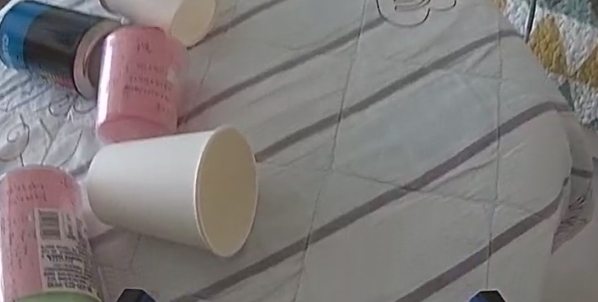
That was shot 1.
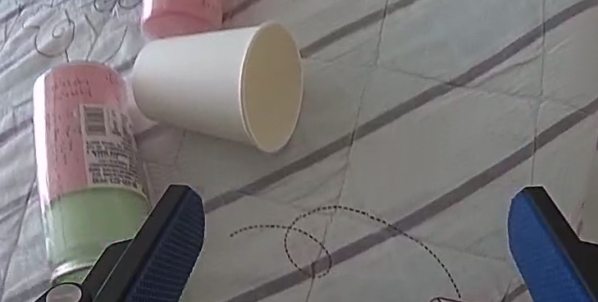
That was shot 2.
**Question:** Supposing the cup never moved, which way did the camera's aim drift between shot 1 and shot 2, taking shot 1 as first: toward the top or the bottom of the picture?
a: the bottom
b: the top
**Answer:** a

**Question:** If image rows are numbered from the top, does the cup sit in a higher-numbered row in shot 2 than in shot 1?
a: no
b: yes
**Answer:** a

